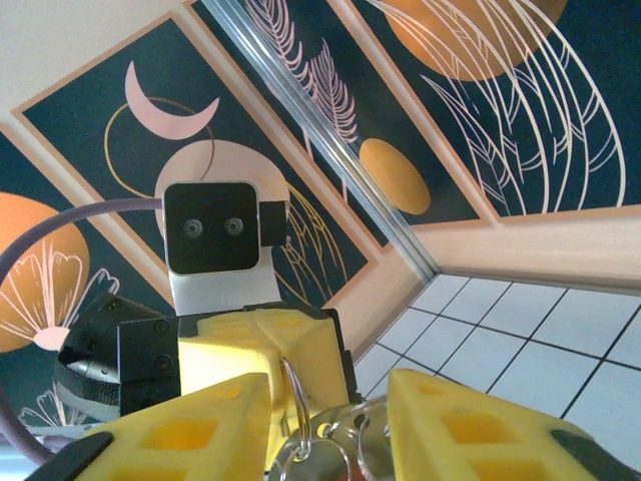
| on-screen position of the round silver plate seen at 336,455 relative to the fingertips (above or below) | Below. |
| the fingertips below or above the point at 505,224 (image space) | Below. |
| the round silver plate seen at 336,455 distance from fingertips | 2.7 cm. |
